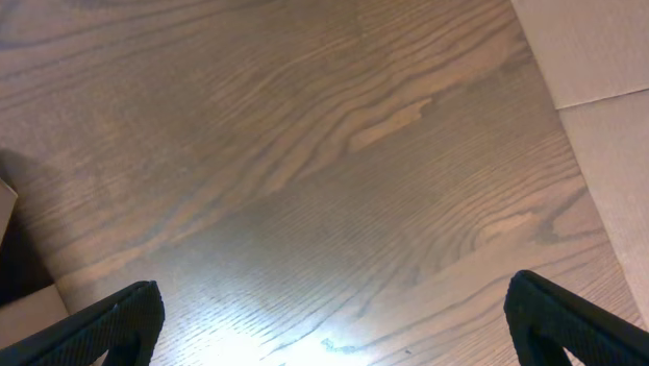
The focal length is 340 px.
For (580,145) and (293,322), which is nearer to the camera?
(293,322)

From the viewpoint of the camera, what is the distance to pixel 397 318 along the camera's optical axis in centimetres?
40.9

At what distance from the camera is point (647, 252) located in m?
0.432

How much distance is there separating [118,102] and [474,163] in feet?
1.361

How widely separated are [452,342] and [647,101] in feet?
1.138

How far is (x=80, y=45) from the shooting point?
34.3cm

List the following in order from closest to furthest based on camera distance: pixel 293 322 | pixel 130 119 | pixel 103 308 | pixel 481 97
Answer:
pixel 103 308 < pixel 130 119 < pixel 293 322 < pixel 481 97

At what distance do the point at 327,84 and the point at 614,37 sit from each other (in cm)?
30.9

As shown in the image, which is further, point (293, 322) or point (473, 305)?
point (473, 305)

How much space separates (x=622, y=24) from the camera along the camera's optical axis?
0.348m

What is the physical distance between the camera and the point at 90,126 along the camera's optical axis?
0.346 meters

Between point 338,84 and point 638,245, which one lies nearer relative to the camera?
point 338,84

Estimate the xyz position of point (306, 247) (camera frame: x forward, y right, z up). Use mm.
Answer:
(388, -20, -74)

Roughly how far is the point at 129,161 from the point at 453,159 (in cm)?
37.1

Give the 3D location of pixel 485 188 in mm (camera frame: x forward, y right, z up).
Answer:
(426, 204, -7)

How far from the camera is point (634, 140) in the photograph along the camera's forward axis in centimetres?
38.5

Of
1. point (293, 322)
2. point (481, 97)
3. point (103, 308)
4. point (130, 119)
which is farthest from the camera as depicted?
point (481, 97)

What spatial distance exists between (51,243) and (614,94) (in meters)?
0.632

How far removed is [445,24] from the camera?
0.412 metres

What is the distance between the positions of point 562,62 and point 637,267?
29.5 cm

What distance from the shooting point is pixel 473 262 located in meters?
0.425

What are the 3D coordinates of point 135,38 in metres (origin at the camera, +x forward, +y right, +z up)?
(0.352, -0.199, 0.153)

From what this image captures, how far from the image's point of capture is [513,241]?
17.13 inches
